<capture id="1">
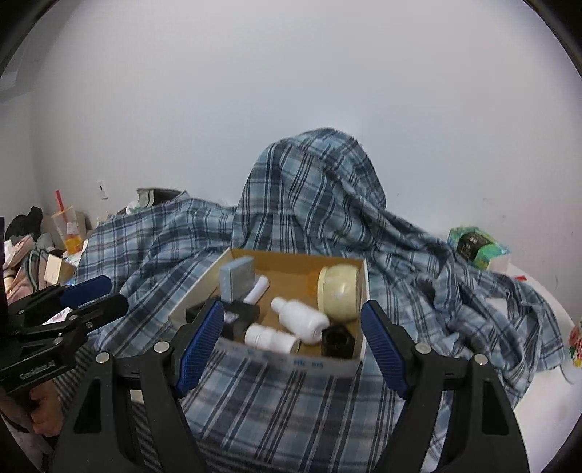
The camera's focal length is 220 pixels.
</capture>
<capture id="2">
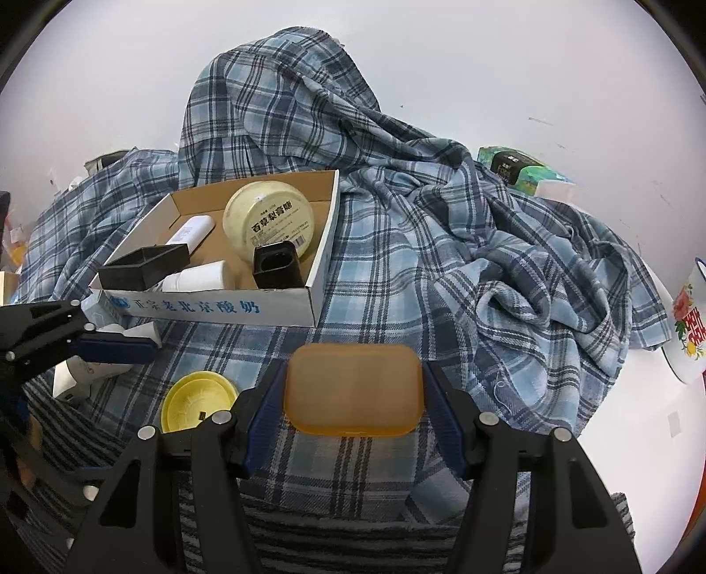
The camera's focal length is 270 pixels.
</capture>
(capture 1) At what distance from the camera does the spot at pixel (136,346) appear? 0.243 metres
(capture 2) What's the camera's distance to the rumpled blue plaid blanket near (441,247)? 0.233 metres
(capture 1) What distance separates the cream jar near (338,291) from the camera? 0.246 metres
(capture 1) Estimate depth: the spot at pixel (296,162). 0.351 metres
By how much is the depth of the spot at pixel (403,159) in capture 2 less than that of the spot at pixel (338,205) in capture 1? 0.069 metres
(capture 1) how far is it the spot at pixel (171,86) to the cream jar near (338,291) 0.657 metres
